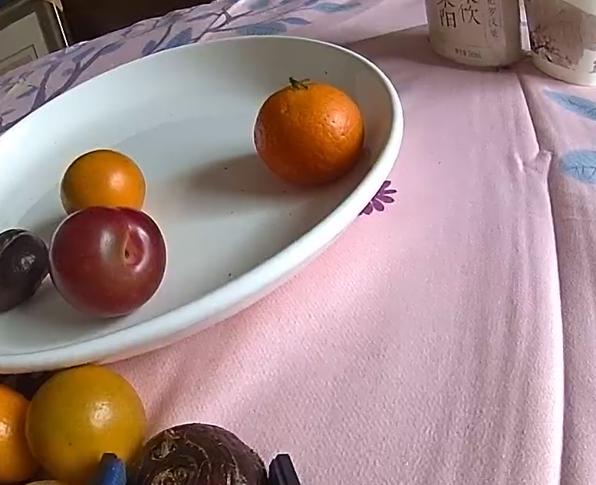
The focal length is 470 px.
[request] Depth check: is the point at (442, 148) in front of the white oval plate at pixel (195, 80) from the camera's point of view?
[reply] Yes.
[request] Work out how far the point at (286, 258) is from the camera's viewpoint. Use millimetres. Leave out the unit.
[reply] 131
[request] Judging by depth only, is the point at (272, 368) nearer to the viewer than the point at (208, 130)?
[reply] Yes.
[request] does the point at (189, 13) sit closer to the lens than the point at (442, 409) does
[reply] No.
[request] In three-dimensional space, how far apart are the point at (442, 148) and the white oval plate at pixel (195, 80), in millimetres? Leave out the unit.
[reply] 166
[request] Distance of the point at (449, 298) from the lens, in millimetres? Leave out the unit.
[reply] 155
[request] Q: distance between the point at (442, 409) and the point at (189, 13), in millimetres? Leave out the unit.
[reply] 486
